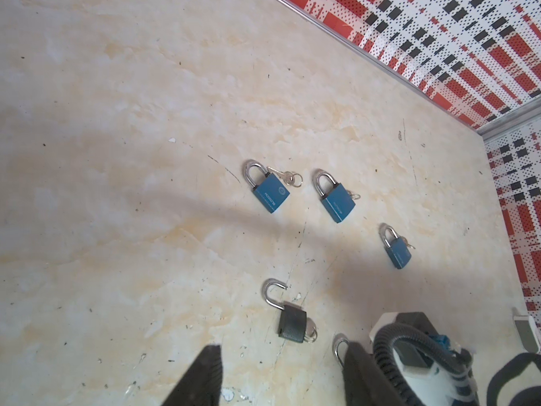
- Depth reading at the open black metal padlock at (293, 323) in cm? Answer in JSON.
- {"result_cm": 29.7}
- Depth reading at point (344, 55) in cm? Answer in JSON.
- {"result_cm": 52.8}
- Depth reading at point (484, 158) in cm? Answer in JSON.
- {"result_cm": 71.4}
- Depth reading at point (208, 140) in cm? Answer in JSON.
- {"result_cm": 33.1}
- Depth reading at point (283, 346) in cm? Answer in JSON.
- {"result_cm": 29.7}
